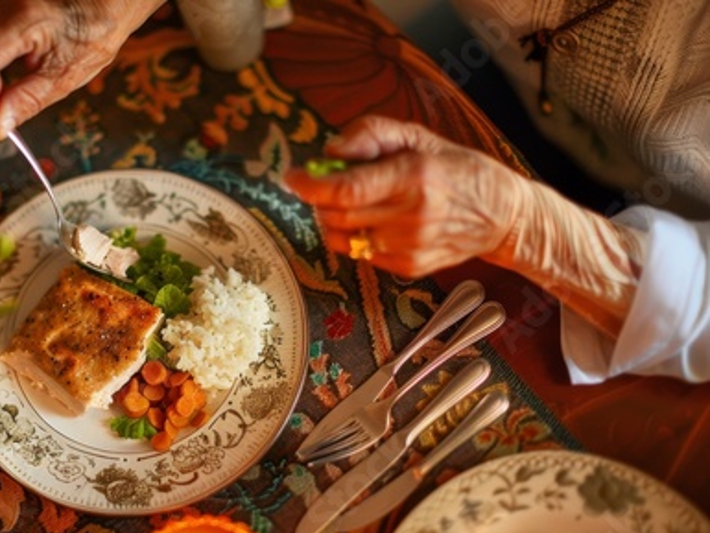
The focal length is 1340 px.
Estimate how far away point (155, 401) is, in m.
0.998
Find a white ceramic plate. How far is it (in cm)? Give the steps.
Pixel: (89, 436)
Edges: (34, 487), (233, 203)
Apparent size = sqrt((233 - 34)**2 + (487 - 203)**2) = 347 px
Real size ~ 25.8 cm
Distance from the camera = focal length * real size / apparent size = 1340 * 25.8 / 347 = 99.6 cm
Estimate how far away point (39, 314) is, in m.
1.015
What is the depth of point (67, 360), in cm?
99.5
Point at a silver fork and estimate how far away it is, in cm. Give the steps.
Pixel: (382, 410)
Edges: (308, 463), (500, 307)
Apparent size = sqrt((500 - 308)**2 + (463 - 307)**2) = 247 px
Real size ~ 17.9 cm
Distance from the camera = focal length * real size / apparent size = 1340 * 17.9 / 247 = 97.1 cm
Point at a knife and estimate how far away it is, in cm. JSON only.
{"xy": [388, 452], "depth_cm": 95.5}
